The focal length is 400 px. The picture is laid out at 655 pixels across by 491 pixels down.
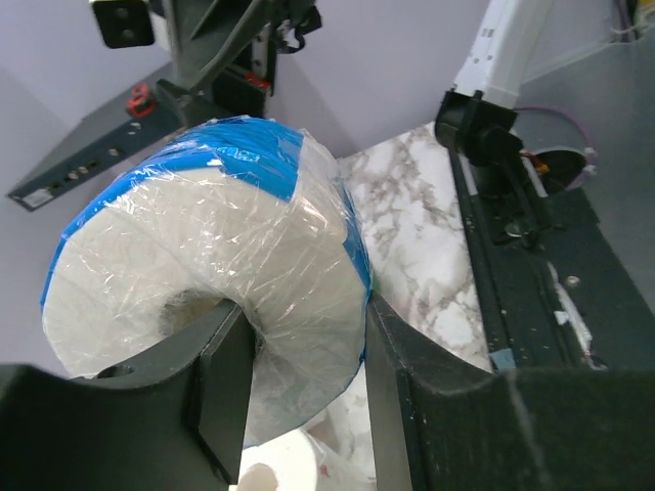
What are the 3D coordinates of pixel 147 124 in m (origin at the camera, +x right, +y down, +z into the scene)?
(-0.251, -0.174, 0.548)

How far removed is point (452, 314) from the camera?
1.500 ft

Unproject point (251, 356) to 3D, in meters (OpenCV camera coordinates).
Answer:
(-0.022, 0.029, 0.110)

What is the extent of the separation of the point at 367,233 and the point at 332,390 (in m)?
0.501

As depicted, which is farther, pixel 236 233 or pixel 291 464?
pixel 291 464

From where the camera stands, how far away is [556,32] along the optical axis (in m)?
0.672

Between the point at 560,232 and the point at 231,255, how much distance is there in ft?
1.477

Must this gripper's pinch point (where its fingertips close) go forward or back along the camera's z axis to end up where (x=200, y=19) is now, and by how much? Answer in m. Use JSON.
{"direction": "forward", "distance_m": 0.086}

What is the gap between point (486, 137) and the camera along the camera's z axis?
44.5 cm

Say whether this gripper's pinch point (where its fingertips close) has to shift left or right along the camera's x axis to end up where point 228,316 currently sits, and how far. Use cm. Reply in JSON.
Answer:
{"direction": "left", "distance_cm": 2.2}

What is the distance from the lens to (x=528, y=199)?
494 mm

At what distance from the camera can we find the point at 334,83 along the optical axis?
30.49 inches

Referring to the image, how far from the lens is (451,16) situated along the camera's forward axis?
679 millimetres

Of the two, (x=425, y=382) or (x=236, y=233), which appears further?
(x=236, y=233)

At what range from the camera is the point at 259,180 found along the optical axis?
0.365 feet

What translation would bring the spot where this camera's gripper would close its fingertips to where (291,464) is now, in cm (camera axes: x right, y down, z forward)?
(-2.3, 14.2, 14.9)

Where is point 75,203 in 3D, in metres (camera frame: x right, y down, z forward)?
(-0.544, -0.101, 0.846)

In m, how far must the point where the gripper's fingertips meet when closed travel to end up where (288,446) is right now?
0.212

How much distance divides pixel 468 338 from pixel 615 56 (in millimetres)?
536

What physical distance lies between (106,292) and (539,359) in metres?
0.381

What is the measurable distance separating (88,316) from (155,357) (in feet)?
0.179

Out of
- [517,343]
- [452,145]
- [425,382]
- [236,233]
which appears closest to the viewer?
[425,382]

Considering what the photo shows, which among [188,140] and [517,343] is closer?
[188,140]

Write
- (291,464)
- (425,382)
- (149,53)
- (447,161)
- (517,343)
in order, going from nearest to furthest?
(425,382)
(291,464)
(517,343)
(447,161)
(149,53)

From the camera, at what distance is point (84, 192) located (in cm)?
87.2

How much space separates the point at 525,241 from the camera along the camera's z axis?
0.466 meters

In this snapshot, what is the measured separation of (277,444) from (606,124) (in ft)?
1.872
